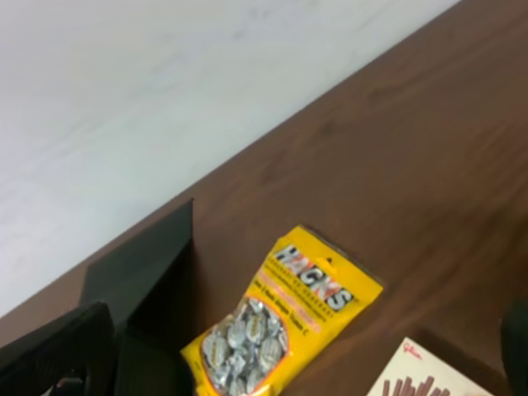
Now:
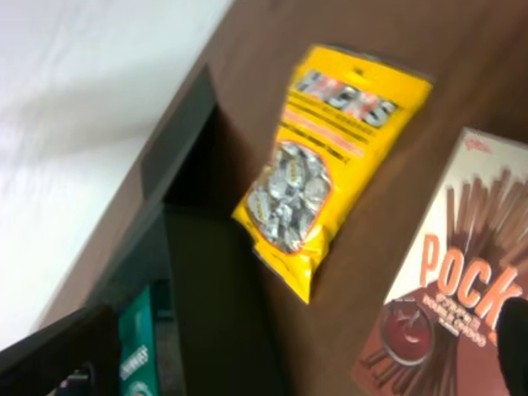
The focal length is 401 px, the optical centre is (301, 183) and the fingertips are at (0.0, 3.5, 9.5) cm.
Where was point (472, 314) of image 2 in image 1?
out of view
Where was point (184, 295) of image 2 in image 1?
out of view
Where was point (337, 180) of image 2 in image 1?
[293, 346]
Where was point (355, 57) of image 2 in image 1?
[327, 246]
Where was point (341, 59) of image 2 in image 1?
[316, 244]
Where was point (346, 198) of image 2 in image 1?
[296, 364]
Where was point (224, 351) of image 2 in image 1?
out of view
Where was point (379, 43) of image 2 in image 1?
[349, 239]
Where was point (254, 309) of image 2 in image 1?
out of view
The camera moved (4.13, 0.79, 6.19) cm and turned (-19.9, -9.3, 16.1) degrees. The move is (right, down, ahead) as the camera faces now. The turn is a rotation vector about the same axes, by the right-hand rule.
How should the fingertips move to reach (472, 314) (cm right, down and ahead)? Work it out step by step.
In image 1: out of view, so can't triangulate
Depth ≈ 17.8 cm
Right of the camera = (x − centre x) × depth / focal length = (472 − 301) × 17.8 / 401 = 7.6 cm
Down from the camera = (y − centre y) × depth / focal length = (314 − 183) × 17.8 / 401 = 5.8 cm
Offset = (right, down, depth) − fingertips = (7.6, 5.8, 17.8) − (0.0, 3.5, 9.5) = (7.6, 2.3, 8.3) cm
Is that point where the fingertips would close? no
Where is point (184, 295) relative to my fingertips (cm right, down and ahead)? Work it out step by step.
In image 1: out of view, so can't triangulate
Depth ≈ 27.5 cm
Right of the camera = (x − centre x) × depth / focal length = (184 − 301) × 27.5 / 401 = -8.0 cm
Down from the camera = (y − centre y) × depth / focal length = (295 − 183) × 27.5 / 401 = 7.7 cm
Offset = (right, down, depth) − fingertips = (-8.0, 7.7, 27.5) − (0.0, 3.5, 9.5) = (-8.0, 4.2, 18.0) cm
Is that point where the fingertips would close? no
